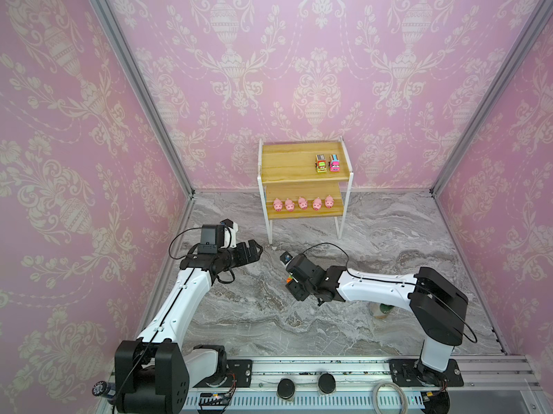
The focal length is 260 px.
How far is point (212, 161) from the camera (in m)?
1.147
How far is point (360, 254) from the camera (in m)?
1.017
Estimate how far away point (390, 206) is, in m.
1.185
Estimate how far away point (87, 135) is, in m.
0.687
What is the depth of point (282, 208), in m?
0.944
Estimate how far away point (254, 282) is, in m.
0.941
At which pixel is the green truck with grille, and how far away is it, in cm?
(320, 163), 81.0 cm
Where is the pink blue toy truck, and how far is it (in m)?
(334, 164), 0.810 m
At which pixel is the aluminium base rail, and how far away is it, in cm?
(214, 373), 64.1 cm
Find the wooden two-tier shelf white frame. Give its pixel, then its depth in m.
(302, 178), 0.812 m
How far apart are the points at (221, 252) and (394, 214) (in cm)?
78.7
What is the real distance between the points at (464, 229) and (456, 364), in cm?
54.6
